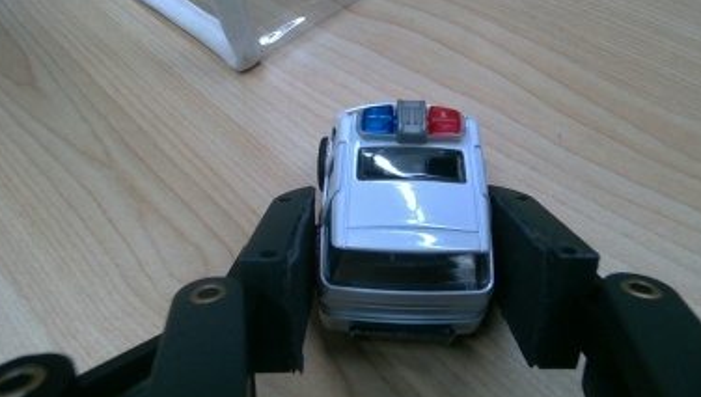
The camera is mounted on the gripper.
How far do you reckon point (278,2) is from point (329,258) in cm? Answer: About 13.4 centimeters.
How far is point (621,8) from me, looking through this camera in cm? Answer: About 16.2 centimeters.
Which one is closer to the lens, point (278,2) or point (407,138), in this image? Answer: Point (407,138).
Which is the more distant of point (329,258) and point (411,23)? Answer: Point (411,23).
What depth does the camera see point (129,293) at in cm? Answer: About 10.9 centimeters.
